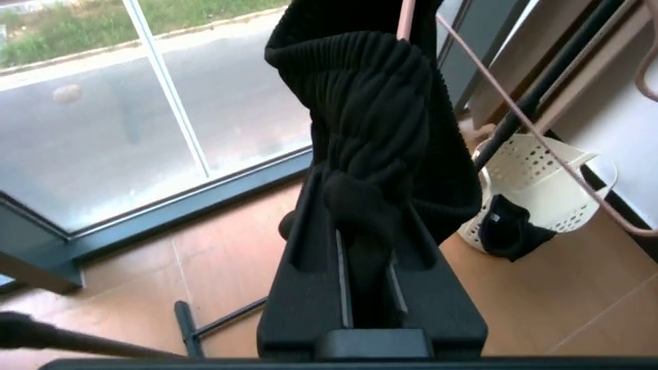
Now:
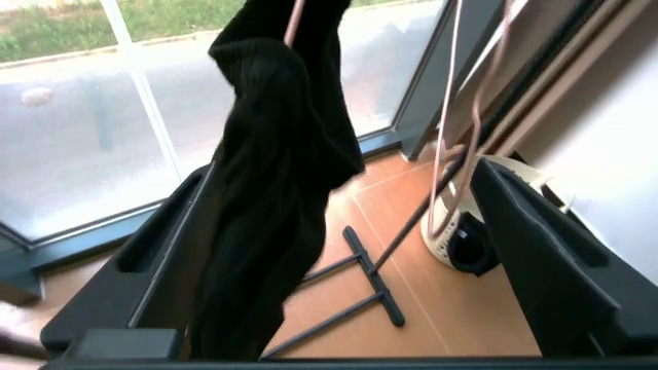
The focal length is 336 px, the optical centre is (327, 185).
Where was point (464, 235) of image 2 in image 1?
[496, 219]
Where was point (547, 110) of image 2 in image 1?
[586, 84]
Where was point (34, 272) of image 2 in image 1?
[74, 263]
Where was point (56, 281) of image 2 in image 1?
[95, 270]
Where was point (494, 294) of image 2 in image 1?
[527, 280]
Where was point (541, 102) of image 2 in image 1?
[579, 75]
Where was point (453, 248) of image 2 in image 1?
[485, 232]
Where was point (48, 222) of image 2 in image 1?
[84, 214]
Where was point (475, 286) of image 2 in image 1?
[508, 271]
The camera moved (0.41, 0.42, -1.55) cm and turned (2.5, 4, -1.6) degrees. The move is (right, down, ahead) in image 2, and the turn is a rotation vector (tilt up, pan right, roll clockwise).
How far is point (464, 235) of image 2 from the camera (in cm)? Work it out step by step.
Match in image 1: (496, 219)
Lens distortion: small
Without the rotation = (496, 219) rotated by (-2.5, -4, 1.6) degrees = (467, 237)
Disparity in x = 467 - 464 = 3 px, too small to triangulate
Estimated depth ≈ 108.9 cm
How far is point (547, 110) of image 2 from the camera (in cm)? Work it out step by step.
Match in image 1: (586, 84)
Lens distortion: small
Without the rotation = (586, 84) rotated by (-2.5, -4, 1.6) degrees = (550, 111)
Disparity in x = 550 - 547 = 3 px, too small to triangulate
Estimated depth ≈ 121.5 cm
